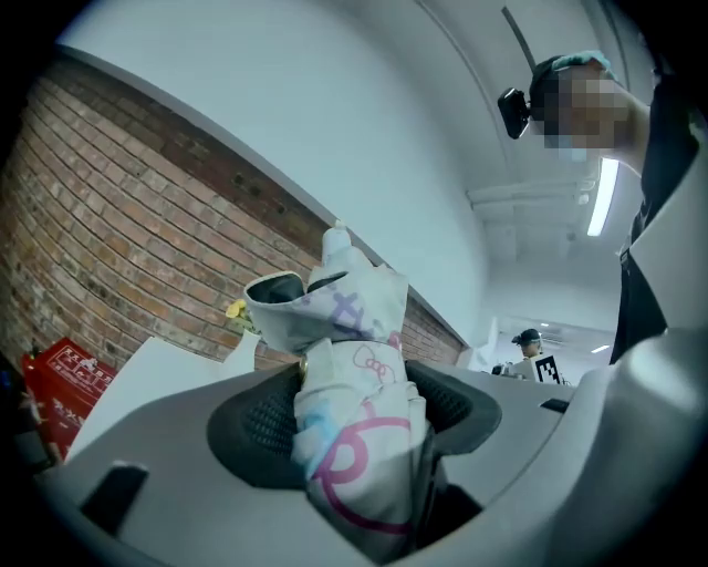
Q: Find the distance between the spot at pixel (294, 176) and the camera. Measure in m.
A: Its depth is about 0.459 m.
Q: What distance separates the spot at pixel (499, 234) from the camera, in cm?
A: Somewhere near 200.1 cm.
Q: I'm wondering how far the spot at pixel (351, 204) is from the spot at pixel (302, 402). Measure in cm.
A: 64.7 cm or so.
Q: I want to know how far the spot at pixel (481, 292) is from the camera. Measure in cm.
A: It's 222.0 cm away.
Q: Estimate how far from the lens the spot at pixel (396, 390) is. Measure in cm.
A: About 6.4 cm from the camera.
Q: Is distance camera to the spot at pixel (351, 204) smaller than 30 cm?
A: no
